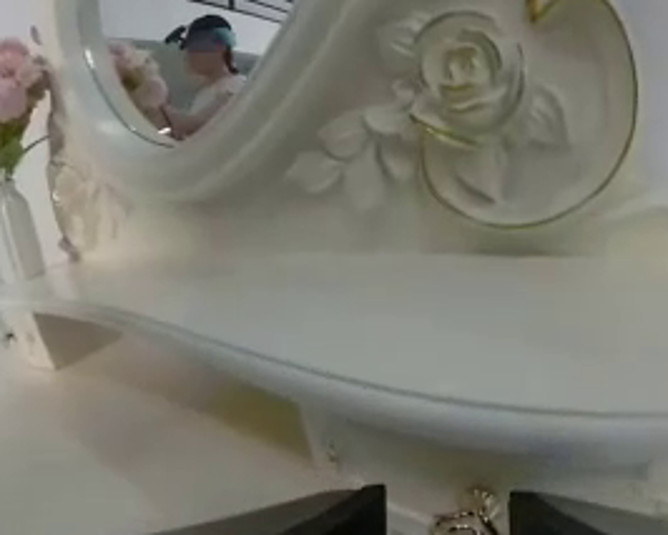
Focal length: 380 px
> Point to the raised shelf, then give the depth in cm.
(400,345), 12.1cm
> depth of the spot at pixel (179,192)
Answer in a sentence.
It's 31.9cm away.
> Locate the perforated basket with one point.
I can't see the perforated basket here.
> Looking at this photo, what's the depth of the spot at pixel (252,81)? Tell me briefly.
24.4cm or so.
